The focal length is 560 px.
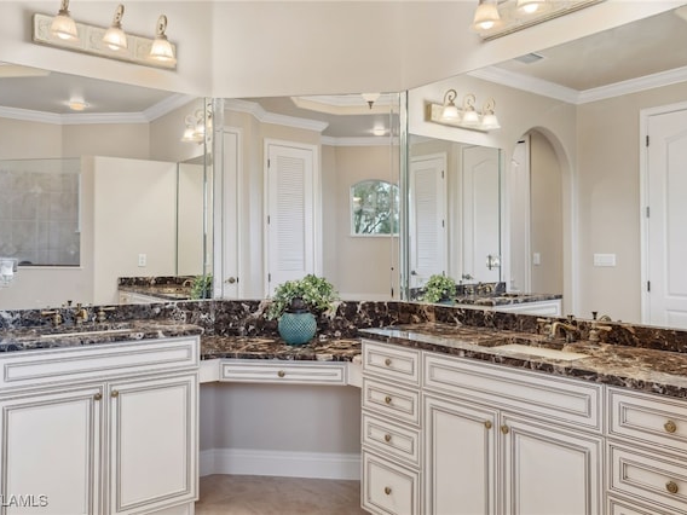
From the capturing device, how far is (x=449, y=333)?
2.61 m

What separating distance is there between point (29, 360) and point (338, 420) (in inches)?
64.5

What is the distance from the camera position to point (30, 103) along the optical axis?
277 centimetres

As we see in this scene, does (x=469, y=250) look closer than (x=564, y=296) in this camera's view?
No

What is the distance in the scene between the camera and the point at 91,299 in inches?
116

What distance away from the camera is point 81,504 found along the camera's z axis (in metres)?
2.40

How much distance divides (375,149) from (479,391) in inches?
67.0

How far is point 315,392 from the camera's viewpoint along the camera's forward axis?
10.6ft

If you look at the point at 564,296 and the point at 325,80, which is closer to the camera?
the point at 564,296

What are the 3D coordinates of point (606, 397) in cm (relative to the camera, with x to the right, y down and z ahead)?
(80, 43, 171)

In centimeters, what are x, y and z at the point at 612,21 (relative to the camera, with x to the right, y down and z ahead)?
(110, -96, 228)

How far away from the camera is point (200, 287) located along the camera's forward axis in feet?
10.8

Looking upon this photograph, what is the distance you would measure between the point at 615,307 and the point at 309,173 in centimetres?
183

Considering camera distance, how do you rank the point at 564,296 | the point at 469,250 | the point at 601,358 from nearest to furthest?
the point at 601,358 → the point at 564,296 → the point at 469,250

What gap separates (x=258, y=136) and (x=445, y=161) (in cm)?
111

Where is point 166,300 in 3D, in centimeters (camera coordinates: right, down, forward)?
(-99, 24, 317)

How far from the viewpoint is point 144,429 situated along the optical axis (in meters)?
2.56

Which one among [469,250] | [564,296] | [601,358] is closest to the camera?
[601,358]

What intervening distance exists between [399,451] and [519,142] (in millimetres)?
1559

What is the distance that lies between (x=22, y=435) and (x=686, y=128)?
2.85 m

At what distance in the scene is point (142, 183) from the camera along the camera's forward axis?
313cm

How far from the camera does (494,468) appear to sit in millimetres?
2065
